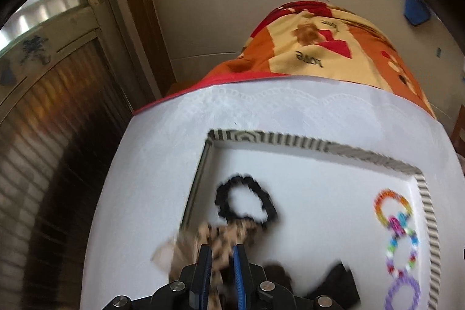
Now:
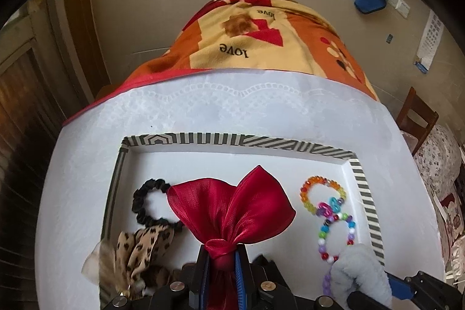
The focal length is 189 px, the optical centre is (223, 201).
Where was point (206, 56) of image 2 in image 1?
[284, 62]
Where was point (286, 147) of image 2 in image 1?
[364, 158]
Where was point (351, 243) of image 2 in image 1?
[413, 259]
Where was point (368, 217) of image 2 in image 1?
[429, 235]
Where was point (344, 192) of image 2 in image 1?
[410, 208]
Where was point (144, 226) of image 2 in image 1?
[225, 221]
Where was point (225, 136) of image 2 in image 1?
[312, 140]
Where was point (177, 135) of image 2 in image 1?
[266, 134]
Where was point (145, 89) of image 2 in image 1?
[227, 87]
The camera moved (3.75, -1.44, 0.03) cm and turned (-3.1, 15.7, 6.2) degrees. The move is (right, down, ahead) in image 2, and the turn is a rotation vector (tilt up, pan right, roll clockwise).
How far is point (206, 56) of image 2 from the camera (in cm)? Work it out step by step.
Same point in image 1: (284, 62)
Lens distortion: too large to triangulate
Estimated depth ~ 24.0 cm
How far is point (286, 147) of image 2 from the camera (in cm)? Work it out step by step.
Same point in image 1: (364, 158)
Lens distortion: too large to triangulate
Estimated depth ~ 23.3 cm
